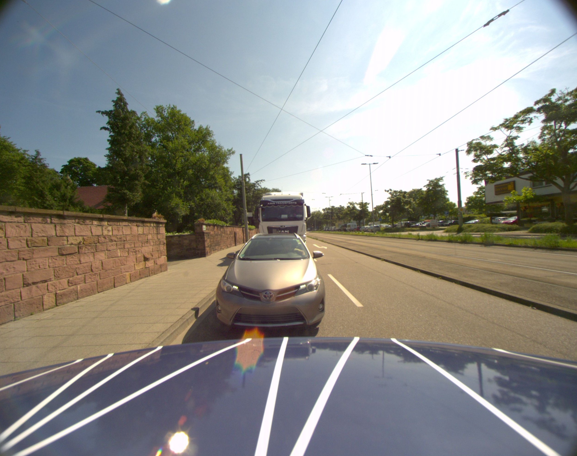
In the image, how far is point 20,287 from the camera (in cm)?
358

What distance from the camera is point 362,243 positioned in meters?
19.0

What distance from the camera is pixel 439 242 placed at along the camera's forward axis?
50.7ft

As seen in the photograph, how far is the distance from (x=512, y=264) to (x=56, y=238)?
13044 mm

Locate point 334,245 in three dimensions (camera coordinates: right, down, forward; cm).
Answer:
(423, 165, 1954)

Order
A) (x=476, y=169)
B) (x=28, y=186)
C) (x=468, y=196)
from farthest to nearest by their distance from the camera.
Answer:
(x=468, y=196)
(x=28, y=186)
(x=476, y=169)

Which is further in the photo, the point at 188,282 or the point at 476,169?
the point at 476,169

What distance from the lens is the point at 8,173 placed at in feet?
77.7

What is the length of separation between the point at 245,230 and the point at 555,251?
22.5 metres

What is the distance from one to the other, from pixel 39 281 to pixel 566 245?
1697cm

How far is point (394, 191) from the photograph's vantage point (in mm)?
45224

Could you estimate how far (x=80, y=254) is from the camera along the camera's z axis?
470 cm

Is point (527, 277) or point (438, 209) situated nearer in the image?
point (527, 277)

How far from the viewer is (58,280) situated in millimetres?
4197

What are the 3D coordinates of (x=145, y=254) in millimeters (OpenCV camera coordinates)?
(-4750, 881, 6857)

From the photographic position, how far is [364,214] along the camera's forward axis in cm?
6359

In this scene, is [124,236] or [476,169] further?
[476,169]

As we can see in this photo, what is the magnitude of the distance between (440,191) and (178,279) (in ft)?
153

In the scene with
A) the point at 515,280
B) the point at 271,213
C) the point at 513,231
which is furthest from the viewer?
the point at 513,231

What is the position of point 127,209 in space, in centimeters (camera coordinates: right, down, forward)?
(-1088, -121, 1408)

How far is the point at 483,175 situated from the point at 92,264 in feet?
91.0

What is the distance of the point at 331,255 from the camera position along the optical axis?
42.1ft

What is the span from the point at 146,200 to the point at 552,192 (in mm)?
51543
